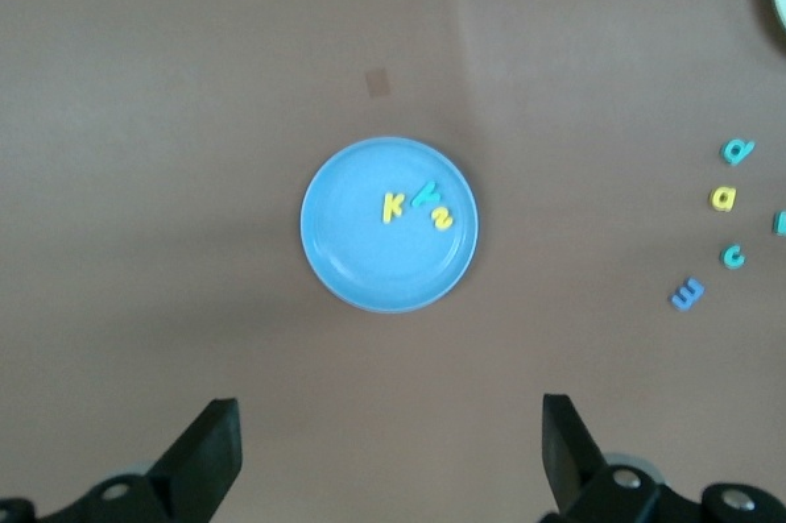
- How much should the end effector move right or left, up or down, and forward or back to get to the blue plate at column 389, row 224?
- Left 3.2 centimeters, up 1.1 centimeters and forward 42.6 centimeters.
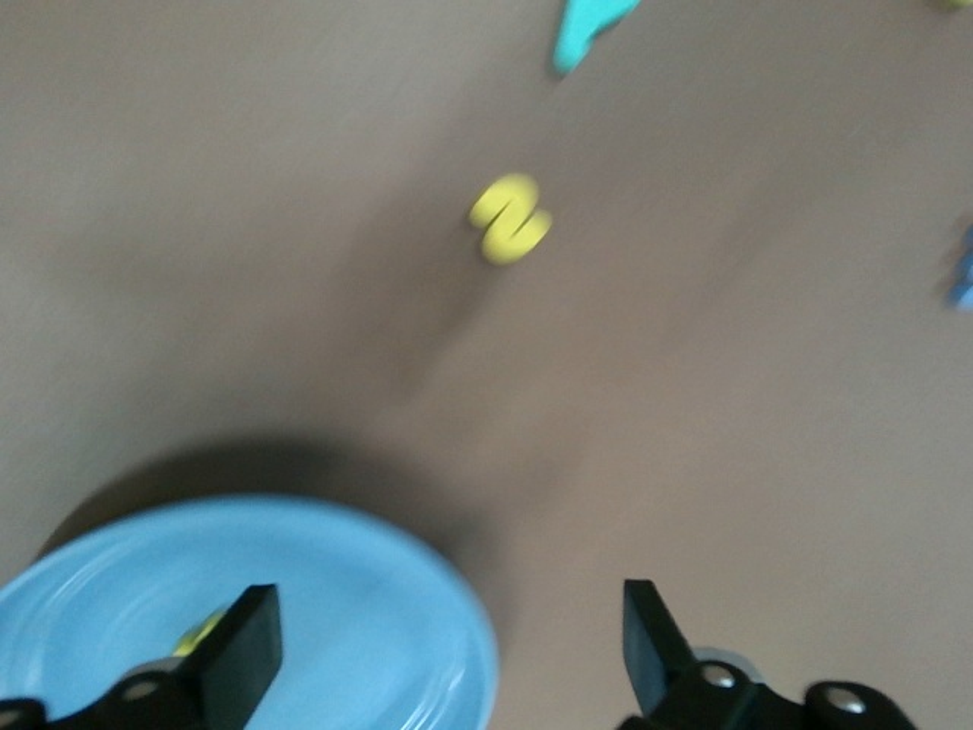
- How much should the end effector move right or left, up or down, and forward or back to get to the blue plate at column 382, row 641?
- Left 3.6 centimeters, down 6.0 centimeters and forward 8.0 centimeters.
